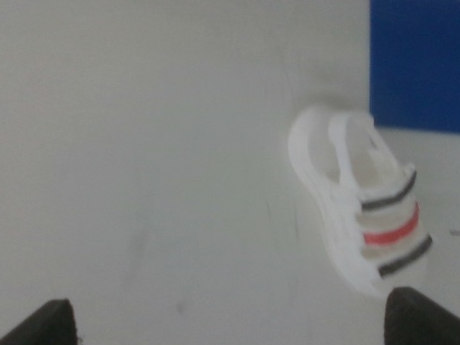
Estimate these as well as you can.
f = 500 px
What is the distance that the fingertips are from the shoe near (x=364, y=207)? Answer: Approx. 7.3 in.
